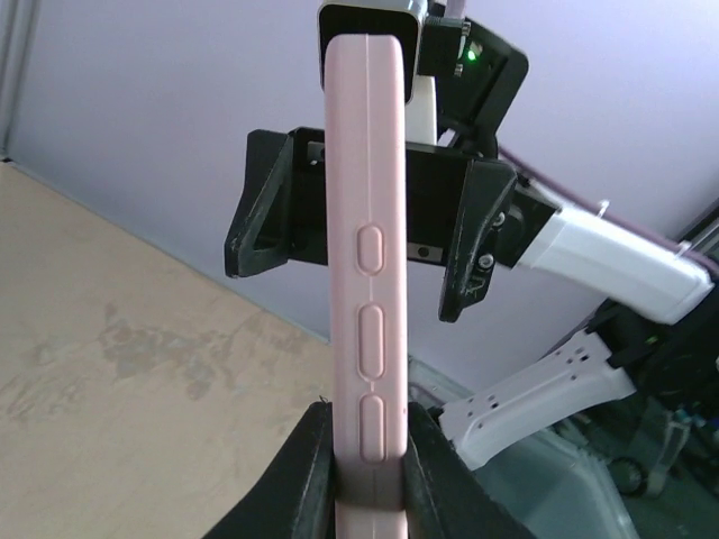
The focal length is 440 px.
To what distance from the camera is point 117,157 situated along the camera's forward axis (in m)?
0.71

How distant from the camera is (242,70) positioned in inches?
24.93

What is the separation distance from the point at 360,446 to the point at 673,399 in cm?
46.4

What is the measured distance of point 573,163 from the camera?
0.65 meters

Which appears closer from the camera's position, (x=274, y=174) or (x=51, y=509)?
(x=274, y=174)

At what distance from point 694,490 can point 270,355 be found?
11.305 ft

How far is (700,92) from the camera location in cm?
58.8

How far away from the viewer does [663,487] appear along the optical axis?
1.66 m

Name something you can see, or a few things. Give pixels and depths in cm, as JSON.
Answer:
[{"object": "pink phone case", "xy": [365, 225], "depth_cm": 6.9}]

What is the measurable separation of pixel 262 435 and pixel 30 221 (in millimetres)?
432

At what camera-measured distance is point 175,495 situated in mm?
434

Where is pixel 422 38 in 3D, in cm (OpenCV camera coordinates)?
(2.5, -9.5, 17.8)

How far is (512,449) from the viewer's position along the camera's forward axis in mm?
814

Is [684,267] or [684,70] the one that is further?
[684,70]

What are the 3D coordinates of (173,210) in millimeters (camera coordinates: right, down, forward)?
(-317, -102, 739)

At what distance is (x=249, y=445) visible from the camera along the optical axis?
1.716 feet

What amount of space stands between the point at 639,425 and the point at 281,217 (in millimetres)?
1973

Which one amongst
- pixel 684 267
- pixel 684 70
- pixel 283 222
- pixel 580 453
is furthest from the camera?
pixel 580 453
